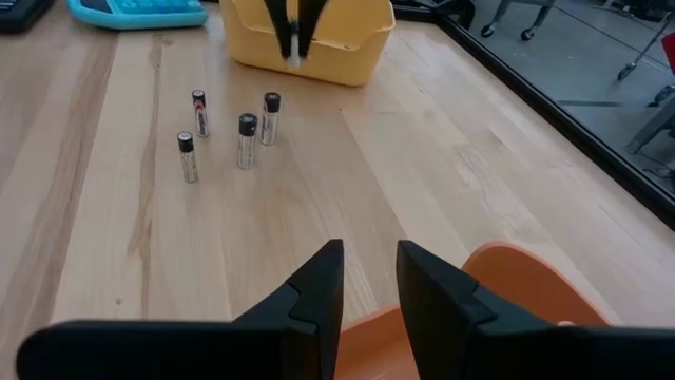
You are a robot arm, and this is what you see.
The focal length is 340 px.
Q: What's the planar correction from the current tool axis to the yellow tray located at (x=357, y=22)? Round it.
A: Shift 0.01 metres right and 0.11 metres up.
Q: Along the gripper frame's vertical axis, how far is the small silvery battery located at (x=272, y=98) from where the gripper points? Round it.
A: Move 0.03 metres up.
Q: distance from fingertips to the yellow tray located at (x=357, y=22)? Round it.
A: Around 0.44 metres, I'd say.
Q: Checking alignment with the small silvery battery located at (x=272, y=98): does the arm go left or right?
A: Easy: left.
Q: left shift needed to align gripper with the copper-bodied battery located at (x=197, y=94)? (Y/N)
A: Y.
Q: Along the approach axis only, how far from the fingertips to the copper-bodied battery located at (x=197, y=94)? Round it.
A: That'd be 0.19 metres.
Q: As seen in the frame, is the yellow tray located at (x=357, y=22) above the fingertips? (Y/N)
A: Y.
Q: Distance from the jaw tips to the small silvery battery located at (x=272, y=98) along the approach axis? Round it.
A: The small silvery battery located at (x=272, y=98): 0.20 metres.
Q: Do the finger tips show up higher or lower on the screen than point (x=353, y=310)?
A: The finger tips are higher in the 2D image.
